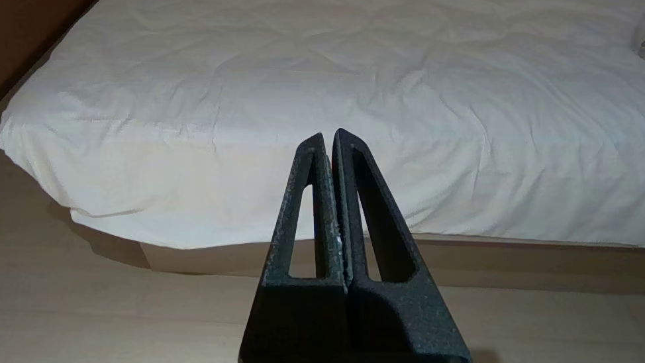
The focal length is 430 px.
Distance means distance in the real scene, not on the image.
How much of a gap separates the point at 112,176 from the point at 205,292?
1.476 feet

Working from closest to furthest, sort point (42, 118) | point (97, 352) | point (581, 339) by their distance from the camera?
1. point (42, 118)
2. point (97, 352)
3. point (581, 339)

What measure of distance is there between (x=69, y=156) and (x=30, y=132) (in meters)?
0.07

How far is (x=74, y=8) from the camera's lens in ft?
6.65

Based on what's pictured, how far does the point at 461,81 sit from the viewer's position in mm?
775

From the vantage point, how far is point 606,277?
43.46 inches

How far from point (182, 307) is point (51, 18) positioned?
63.79 inches

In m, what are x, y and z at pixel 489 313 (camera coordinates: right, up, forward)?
(0.397, -0.319, 1.088)

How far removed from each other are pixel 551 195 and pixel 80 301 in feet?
3.57

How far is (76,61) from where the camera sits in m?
0.80

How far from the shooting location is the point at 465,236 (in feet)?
2.83

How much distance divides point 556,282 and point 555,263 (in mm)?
83

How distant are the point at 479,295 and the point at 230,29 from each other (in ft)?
2.87

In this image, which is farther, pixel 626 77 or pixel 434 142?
pixel 626 77

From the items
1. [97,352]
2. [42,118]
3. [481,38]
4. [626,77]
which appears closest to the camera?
[42,118]

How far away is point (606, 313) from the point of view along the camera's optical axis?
110.4 cm

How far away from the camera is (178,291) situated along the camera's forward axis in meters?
1.10

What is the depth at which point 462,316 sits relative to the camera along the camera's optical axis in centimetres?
108.2

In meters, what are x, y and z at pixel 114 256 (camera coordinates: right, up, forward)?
(-0.576, -0.206, 1.158)

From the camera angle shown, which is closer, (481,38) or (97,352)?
(481,38)

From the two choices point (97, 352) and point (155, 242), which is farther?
point (97, 352)

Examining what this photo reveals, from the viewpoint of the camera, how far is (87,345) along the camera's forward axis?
993 mm

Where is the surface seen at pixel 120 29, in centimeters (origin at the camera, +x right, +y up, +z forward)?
(-43.5, 32.6, 88.5)
